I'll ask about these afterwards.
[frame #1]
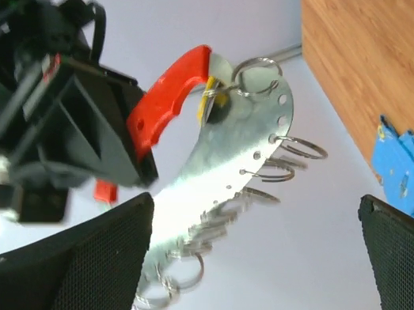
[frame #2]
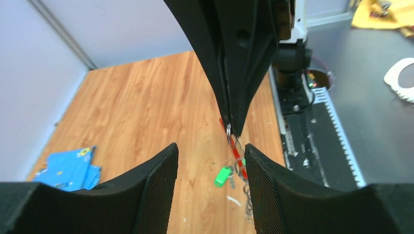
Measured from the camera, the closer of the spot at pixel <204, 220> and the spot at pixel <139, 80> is the spot at pixel <204, 220>.
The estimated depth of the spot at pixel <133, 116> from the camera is 0.646 meters.
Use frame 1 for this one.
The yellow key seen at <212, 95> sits 0.163 meters from the camera.
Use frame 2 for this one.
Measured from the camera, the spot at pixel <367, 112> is 0.466 meters away.
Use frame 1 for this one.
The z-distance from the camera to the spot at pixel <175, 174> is 0.903 meters.
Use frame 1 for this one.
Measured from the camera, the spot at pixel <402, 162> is 0.539 meters away.
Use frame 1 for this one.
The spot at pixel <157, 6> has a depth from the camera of 0.808 meters.
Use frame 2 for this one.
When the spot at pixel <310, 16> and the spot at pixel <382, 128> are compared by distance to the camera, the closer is the spot at pixel <382, 128>.
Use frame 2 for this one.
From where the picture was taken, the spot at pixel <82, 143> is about 0.630 meters away.
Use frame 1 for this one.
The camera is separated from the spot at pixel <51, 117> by 0.233 meters.
